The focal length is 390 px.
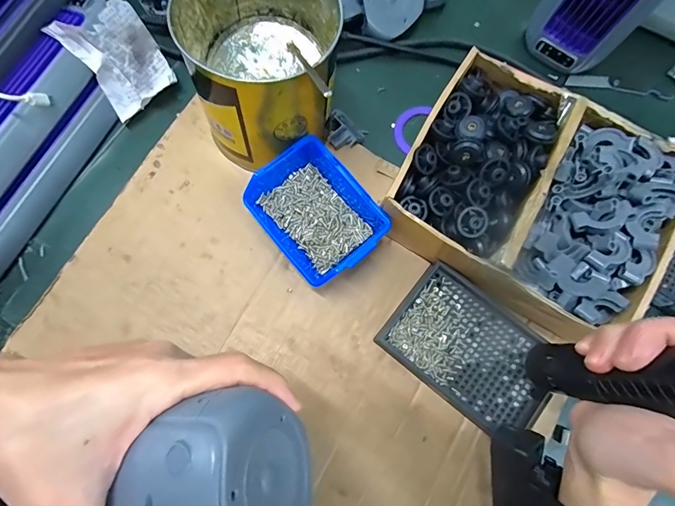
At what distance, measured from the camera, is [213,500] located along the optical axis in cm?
15.5

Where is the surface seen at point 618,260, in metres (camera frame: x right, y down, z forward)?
(0.206, 0.005, 0.295)

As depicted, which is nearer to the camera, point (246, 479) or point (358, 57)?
point (246, 479)

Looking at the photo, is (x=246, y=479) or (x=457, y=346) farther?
(x=457, y=346)

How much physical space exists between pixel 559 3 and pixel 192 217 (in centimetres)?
39.5

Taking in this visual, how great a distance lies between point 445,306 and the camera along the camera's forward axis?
340 millimetres

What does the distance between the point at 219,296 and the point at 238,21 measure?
0.789ft

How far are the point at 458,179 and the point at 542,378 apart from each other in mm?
155

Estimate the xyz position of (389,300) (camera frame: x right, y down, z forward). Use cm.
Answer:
(4.6, 4.3, 35.1)

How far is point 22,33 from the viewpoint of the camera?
1.049 ft

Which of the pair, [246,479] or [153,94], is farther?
[153,94]

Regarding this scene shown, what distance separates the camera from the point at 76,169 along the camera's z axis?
0.357 m

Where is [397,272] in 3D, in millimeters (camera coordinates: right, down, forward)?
(54, 18, 359)

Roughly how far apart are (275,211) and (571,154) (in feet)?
0.812

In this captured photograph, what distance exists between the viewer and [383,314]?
0.348 m

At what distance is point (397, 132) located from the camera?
0.396 m

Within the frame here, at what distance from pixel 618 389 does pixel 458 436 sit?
0.485 ft

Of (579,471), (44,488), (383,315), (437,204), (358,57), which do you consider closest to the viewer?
(44,488)

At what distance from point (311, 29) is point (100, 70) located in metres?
0.199

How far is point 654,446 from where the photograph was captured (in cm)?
18.3

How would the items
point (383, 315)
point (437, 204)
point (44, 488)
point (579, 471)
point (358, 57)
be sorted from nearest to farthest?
1. point (44, 488)
2. point (579, 471)
3. point (437, 204)
4. point (383, 315)
5. point (358, 57)

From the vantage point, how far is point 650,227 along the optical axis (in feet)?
0.979

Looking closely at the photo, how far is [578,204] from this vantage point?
315 mm
